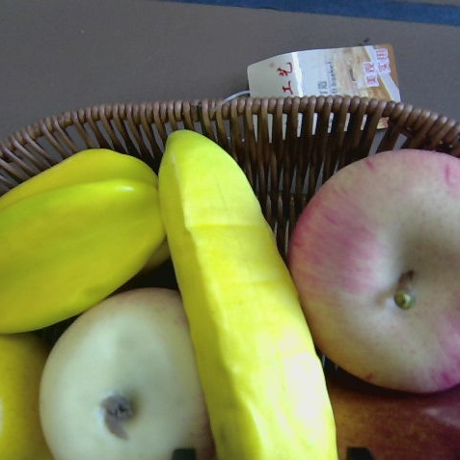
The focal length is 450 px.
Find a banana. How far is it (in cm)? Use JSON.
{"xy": [262, 380], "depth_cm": 12.6}
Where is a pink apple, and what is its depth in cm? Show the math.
Location: (415, 259)
Edge pixels: (376, 154), (458, 382)
Apparent size = sqrt((458 - 376)^2 + (382 - 154)^2) = 242 px
Real size: about 7.5 cm
Depth = focal length * real size / apparent size = 450 * 7.5 / 242 = 13.9 cm
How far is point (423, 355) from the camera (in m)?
0.133
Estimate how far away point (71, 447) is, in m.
0.147
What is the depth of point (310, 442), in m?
0.126
